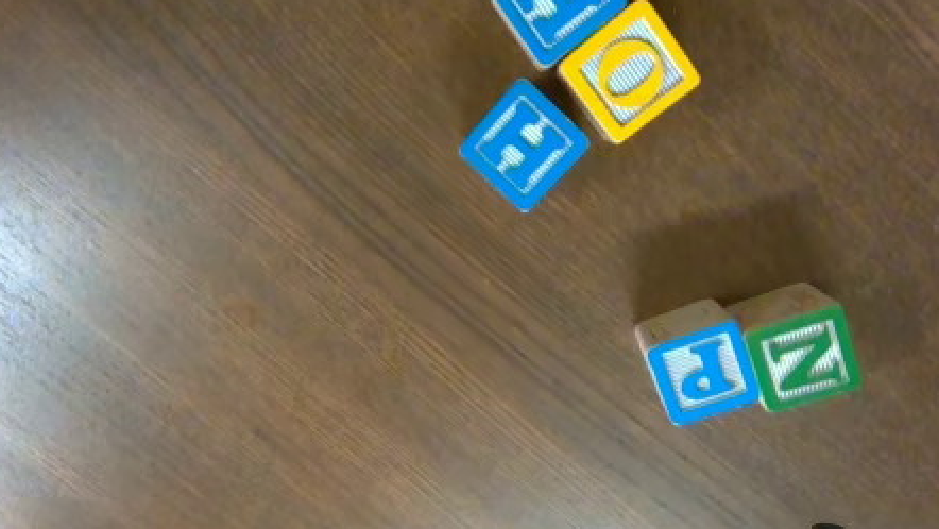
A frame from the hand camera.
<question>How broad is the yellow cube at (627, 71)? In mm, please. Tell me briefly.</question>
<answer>Looks like 31 millimeters.</answer>
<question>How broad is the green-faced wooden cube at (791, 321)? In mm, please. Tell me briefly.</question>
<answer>Looks like 30 millimeters.</answer>
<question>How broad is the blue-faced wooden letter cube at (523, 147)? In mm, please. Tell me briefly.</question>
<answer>Looks like 30 millimeters.</answer>
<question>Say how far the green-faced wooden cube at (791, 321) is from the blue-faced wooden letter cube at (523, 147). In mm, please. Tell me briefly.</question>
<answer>Estimated: 101 millimeters.</answer>
